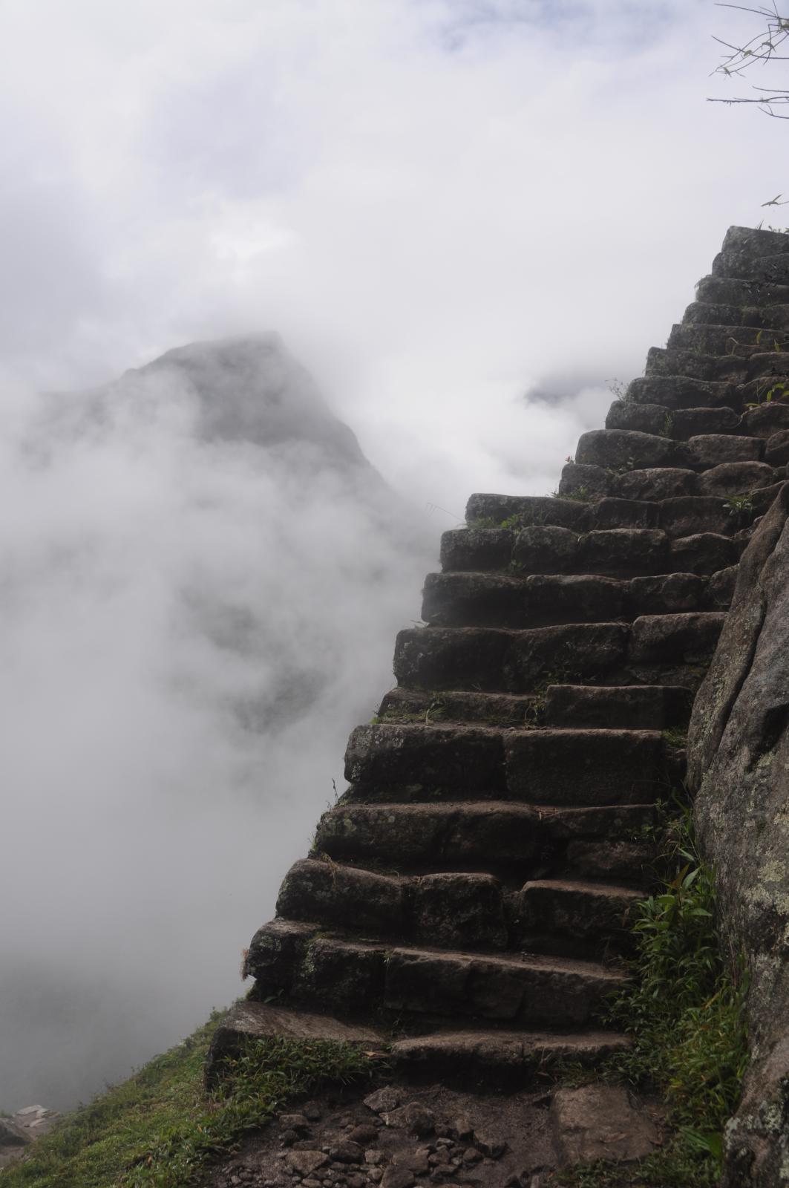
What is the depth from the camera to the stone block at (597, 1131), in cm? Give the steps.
Edges: (551, 1128), (657, 1128)
True size parallel to the image plane: about 32.1 cm
Size in pixels = 657 - 551 = 106 px
Focal length: about 840 px
Depth = focal length * true size / size in pixels = 840 * 32.1 / 106 = 254.4 cm
